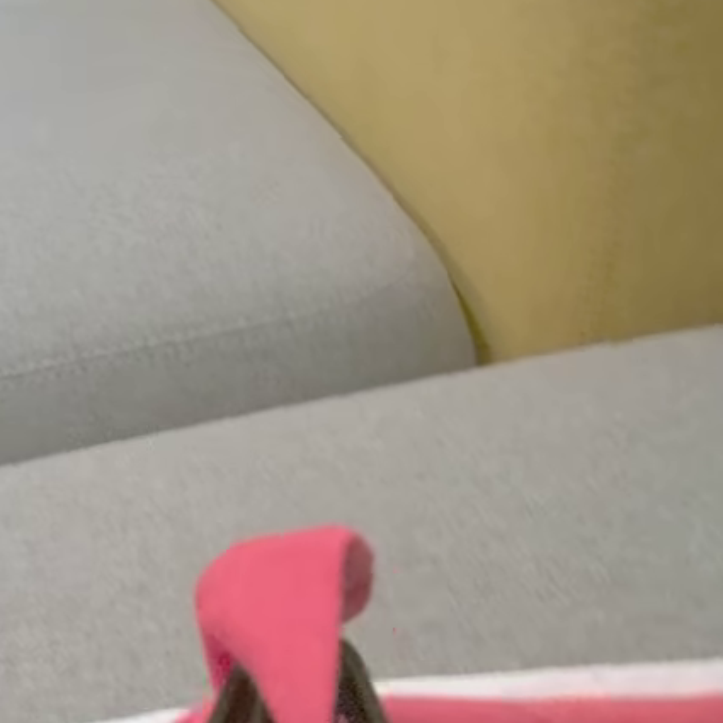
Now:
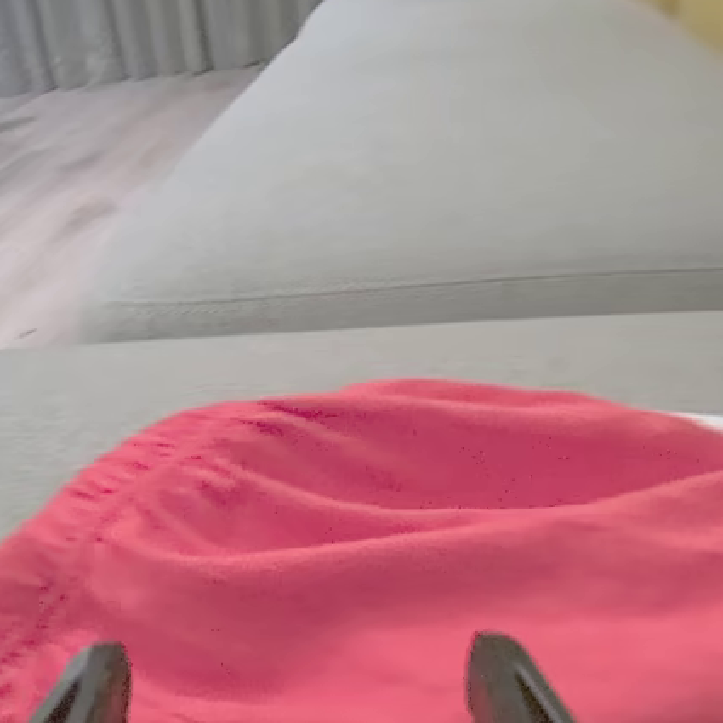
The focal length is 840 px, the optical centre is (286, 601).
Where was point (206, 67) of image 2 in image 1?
out of view
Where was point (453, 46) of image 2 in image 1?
out of view
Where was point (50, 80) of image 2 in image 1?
out of view
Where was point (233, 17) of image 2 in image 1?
out of view
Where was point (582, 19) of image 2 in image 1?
out of view
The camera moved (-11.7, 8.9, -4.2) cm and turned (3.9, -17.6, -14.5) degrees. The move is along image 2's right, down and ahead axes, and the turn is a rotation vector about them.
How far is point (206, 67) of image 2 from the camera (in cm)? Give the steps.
Match in image 1: out of view, so can't triangulate
Depth by eye ≈ 313.9 cm
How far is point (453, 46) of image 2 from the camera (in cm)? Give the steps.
Match in image 1: out of view, so can't triangulate
Depth by eye ≈ 87.8 cm
